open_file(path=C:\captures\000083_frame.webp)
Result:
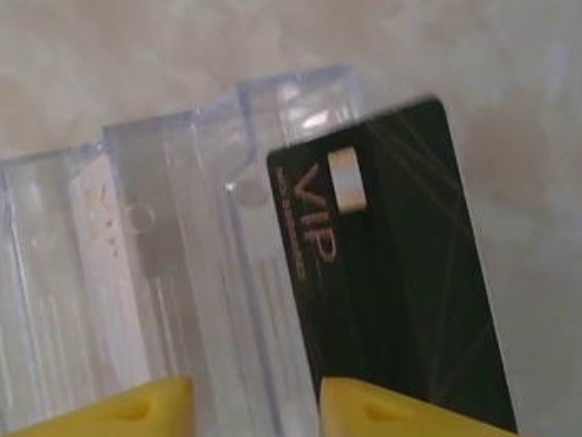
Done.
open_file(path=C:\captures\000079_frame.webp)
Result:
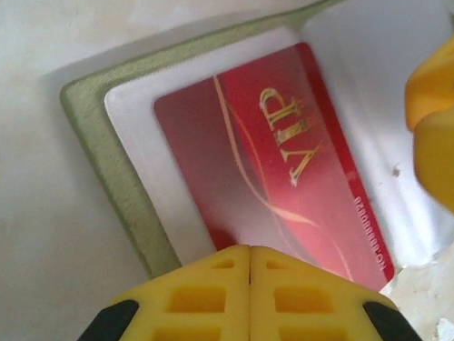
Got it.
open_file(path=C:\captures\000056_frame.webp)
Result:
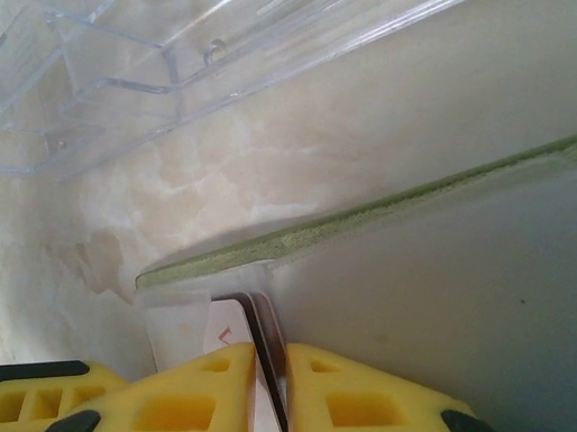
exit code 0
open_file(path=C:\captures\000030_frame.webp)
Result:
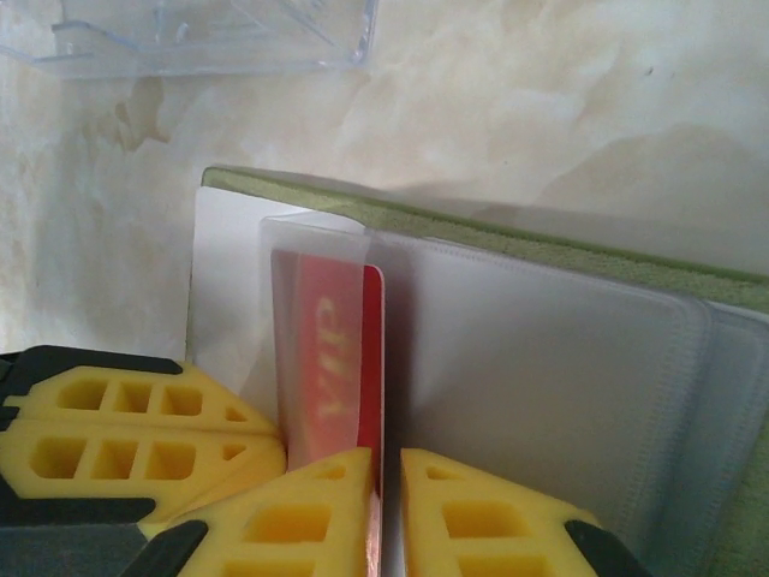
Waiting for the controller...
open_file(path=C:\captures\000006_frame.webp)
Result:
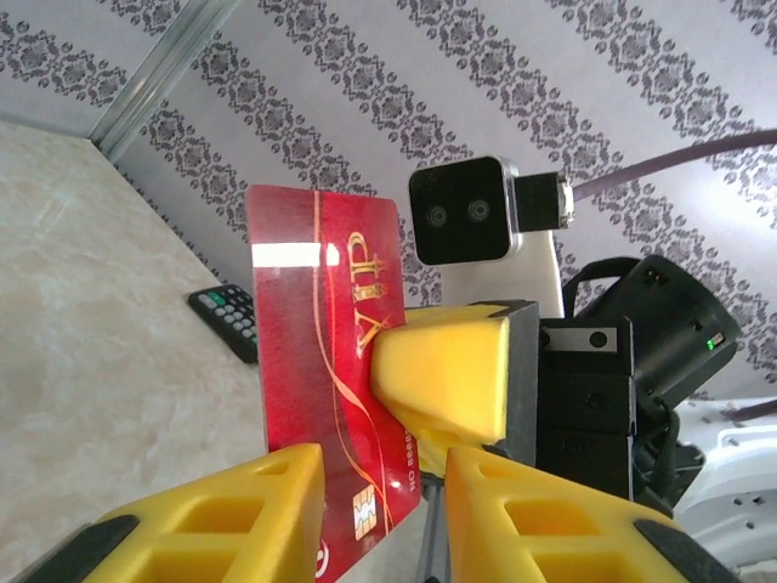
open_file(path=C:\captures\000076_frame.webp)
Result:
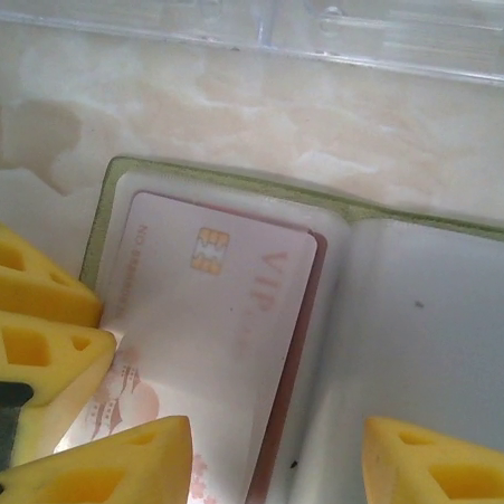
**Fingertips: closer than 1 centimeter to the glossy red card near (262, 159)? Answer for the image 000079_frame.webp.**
no

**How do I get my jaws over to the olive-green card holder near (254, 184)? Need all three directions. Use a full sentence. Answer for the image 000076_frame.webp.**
The olive-green card holder near (254, 184) is 0.6 centimeters left, 4.0 centimeters up and 5.7 centimeters forward.

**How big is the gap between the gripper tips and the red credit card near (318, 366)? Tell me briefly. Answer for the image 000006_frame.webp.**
Close to 2.5 centimeters.

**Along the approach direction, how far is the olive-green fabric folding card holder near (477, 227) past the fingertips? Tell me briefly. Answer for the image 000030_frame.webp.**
That'd be 2.3 centimeters.

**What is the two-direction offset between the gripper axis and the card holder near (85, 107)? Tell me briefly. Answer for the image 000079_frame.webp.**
4.1 centimeters left and 3.9 centimeters up.

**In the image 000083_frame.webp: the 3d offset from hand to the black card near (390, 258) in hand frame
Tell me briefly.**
Should be 2.4 centimeters right, 0.5 centimeters up and 3.2 centimeters forward.

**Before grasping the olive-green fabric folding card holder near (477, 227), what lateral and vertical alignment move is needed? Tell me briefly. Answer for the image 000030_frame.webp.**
Adjust 1.8 centimeters right and 4.3 centimeters up.

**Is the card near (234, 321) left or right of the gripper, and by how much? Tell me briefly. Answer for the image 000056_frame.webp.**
0.9 centimeters left, roughly.

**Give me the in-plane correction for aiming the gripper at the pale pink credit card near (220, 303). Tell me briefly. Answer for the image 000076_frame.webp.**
Just 1.5 centimeters left and 1.4 centimeters up.

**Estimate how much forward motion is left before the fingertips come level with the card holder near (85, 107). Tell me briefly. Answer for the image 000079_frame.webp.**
The card holder near (85, 107): 1.2 centimeters.

